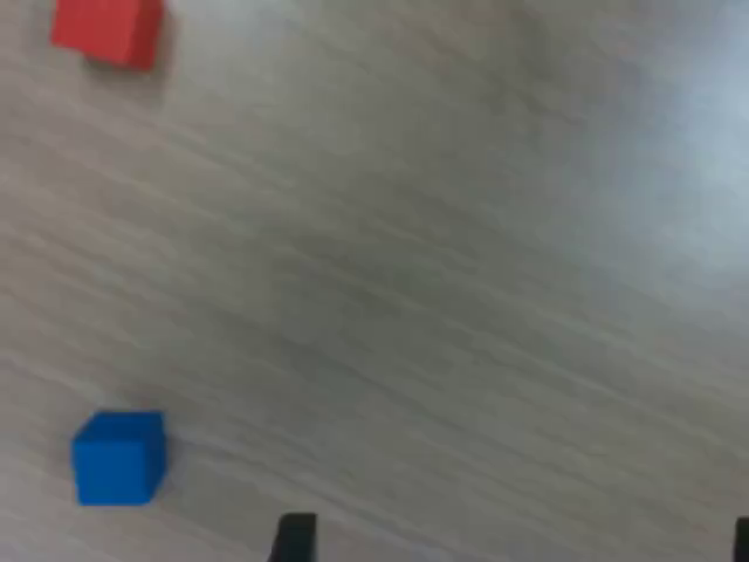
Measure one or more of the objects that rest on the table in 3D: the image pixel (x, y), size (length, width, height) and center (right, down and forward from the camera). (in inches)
blue cube: [119, 458]; [1.1, 1.1, 1.0]; [-3.6, 2.5, 10.5] in

